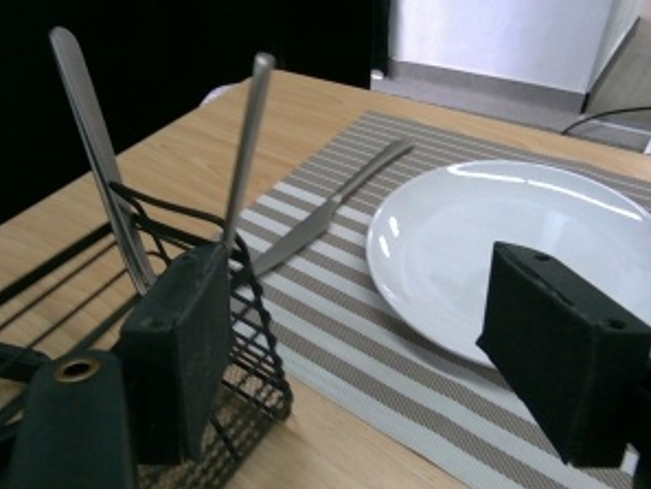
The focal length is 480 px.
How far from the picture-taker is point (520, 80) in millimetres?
1725

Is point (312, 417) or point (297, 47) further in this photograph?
point (297, 47)

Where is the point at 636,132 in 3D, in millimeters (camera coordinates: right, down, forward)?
(995, -357, 1536)

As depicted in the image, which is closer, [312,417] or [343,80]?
[312,417]

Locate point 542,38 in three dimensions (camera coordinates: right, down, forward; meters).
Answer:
(0.725, -0.688, 1.605)

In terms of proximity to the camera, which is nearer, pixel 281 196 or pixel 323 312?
pixel 323 312

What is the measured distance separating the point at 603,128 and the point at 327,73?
92.1 centimetres

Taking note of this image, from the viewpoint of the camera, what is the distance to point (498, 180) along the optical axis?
15.25 inches

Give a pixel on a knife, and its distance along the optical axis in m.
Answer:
[325,213], 0.387 m

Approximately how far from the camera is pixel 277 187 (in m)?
0.428

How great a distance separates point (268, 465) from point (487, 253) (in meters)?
0.204

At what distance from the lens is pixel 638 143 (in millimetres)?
1487

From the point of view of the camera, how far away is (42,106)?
110.7 centimetres

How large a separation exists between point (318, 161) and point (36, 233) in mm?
261

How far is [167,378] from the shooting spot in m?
0.071

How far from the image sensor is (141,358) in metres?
0.070

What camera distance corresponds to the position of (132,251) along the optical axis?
21.3 centimetres

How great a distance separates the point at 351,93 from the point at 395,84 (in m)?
1.552
